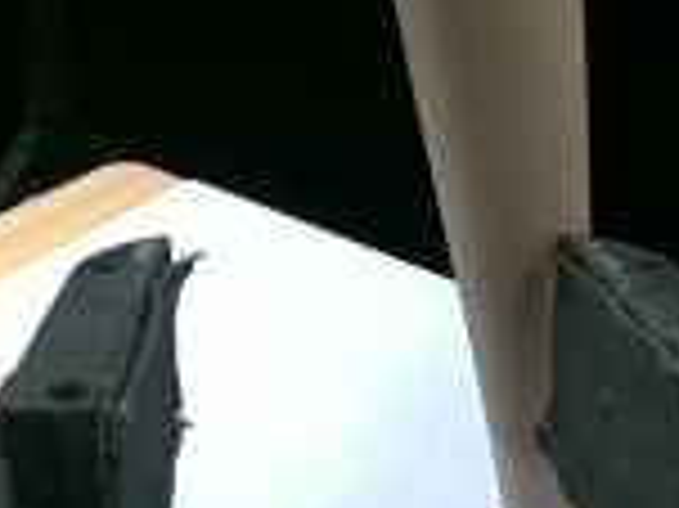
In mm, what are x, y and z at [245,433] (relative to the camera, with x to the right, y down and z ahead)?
(-45, 84, 458)

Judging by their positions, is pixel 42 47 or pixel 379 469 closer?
pixel 379 469

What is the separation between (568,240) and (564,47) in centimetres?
2.2

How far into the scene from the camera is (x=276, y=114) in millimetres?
1403

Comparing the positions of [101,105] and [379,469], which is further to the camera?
[101,105]

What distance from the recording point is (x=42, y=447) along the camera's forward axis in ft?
0.24

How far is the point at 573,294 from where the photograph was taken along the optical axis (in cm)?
10.0

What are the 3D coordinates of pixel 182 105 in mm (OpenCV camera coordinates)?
(-242, -227, 1483)

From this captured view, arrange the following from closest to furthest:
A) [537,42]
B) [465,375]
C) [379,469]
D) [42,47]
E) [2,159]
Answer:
[537,42], [379,469], [465,375], [42,47], [2,159]

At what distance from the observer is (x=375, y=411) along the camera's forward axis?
48.1cm

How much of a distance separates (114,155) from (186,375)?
114.2cm

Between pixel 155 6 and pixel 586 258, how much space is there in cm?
141.2

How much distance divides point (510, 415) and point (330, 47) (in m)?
1.22

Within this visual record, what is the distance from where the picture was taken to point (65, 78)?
1453mm

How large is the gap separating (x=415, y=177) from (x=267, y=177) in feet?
0.81

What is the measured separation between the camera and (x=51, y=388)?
0.248 ft

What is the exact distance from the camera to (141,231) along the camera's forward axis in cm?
60.5

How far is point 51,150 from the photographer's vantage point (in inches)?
59.62

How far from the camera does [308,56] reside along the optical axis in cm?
133.4

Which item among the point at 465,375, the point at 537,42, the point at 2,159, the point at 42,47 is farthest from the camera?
the point at 2,159

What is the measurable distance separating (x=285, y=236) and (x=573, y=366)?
0.52 meters

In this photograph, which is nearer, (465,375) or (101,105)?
(465,375)

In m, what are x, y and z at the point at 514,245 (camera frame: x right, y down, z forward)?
(0.019, -0.001, 0.109)
